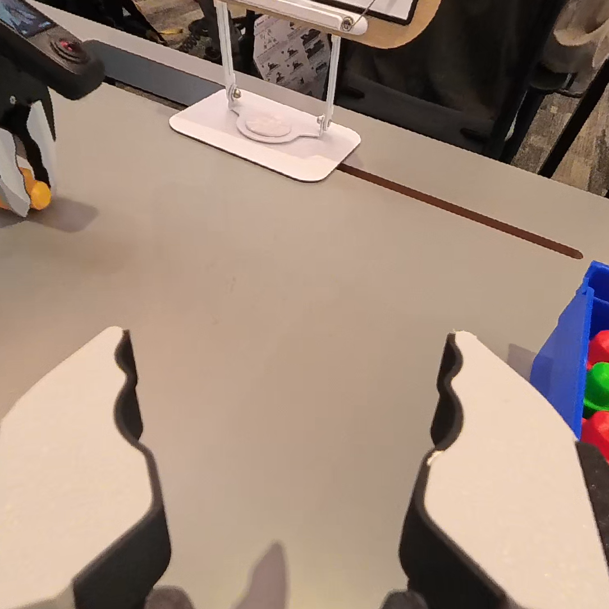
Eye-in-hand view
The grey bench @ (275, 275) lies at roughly 17.5 in from the camera.
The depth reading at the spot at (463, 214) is 22.6 in.
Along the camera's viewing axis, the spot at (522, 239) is 21.7 in out.
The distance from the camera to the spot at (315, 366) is 14.6 in.
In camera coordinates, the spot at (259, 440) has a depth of 12.4 in.
